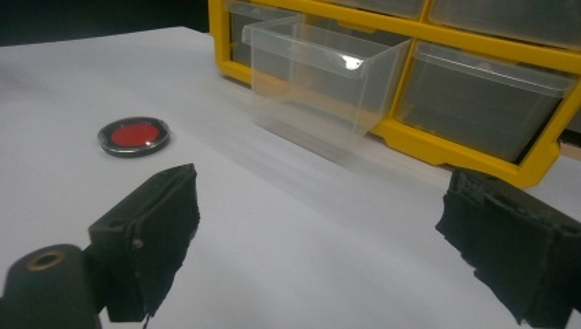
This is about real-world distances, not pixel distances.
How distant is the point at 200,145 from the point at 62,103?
0.180 metres

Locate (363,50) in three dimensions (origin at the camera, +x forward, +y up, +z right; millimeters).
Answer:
(279, 107, 69)

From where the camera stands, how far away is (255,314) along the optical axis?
0.526 feet

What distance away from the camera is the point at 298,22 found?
12.06 inches

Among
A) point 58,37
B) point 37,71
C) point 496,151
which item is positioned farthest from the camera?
point 58,37

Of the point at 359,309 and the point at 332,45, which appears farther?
the point at 332,45

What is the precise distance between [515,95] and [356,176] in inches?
5.59

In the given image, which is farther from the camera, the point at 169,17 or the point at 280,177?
the point at 169,17

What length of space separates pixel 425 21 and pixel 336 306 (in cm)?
24.2

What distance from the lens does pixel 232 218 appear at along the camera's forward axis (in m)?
0.215

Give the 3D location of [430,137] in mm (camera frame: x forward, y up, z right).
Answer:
(291, 26, 138)

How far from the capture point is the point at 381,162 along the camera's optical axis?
0.293 m

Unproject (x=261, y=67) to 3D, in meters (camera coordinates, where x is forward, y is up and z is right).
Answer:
(0.273, 0.088, -0.027)

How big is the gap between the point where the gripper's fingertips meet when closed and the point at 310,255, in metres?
0.099

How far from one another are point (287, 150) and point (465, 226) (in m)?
0.224

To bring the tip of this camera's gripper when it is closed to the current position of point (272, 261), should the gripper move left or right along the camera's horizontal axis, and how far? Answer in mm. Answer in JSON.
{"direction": "left", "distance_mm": 20}

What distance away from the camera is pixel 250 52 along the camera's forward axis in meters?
0.395

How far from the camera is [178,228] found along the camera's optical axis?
0.074 meters

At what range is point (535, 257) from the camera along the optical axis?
0.200 feet

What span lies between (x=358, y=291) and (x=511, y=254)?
0.408ft

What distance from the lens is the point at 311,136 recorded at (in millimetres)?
293

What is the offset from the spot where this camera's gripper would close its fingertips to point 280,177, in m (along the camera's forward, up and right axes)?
(0.146, -0.005, -0.017)

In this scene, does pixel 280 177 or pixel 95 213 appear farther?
pixel 280 177

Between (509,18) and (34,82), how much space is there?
19.71 inches

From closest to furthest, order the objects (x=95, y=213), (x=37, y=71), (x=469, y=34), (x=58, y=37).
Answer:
1. (x=95, y=213)
2. (x=469, y=34)
3. (x=37, y=71)
4. (x=58, y=37)

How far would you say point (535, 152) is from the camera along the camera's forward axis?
9.55 inches

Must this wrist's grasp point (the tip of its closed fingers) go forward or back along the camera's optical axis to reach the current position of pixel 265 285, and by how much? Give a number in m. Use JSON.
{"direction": "forward", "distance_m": 0.062}
